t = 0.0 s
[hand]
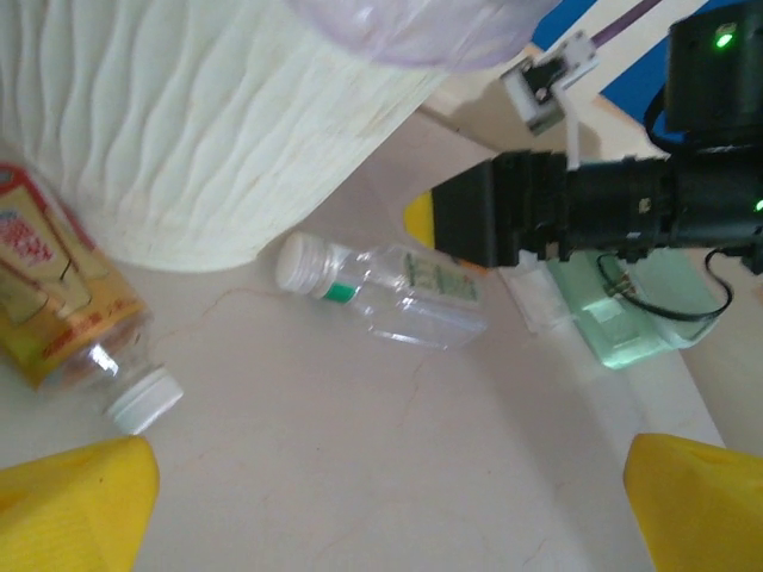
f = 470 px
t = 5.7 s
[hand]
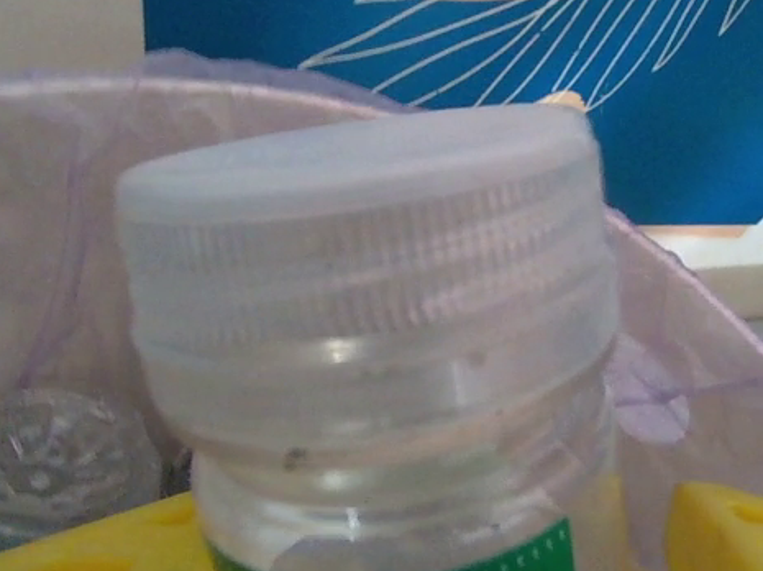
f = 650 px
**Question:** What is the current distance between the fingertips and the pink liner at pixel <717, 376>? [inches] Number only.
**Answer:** 3.6

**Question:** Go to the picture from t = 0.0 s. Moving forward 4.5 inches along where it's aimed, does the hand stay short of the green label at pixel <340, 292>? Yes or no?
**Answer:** Yes.

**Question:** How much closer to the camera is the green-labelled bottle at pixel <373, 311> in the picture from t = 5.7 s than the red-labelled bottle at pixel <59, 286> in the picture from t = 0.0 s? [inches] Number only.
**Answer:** 5.2

